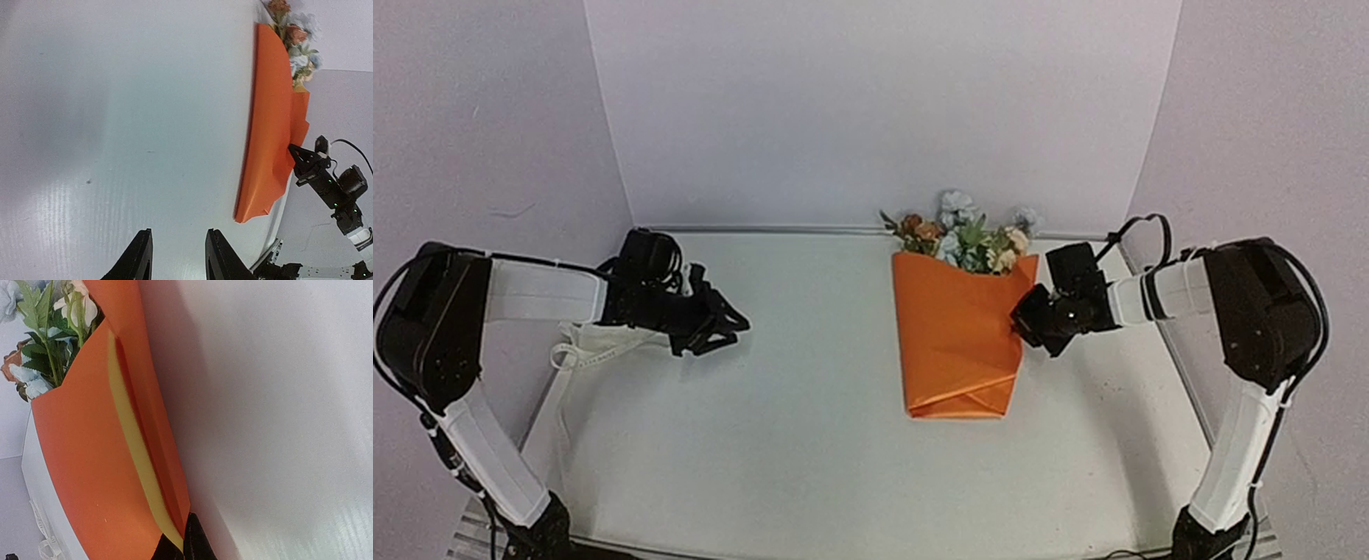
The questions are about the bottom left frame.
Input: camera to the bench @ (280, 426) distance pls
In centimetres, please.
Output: 9.5cm
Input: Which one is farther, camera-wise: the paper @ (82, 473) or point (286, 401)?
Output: The paper @ (82, 473)
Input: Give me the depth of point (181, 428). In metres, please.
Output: 0.132m
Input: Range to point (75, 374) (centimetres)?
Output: 13.4cm
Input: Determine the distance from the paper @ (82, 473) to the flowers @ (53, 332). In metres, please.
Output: 0.129m
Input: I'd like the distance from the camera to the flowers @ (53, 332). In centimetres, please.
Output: 14.7cm
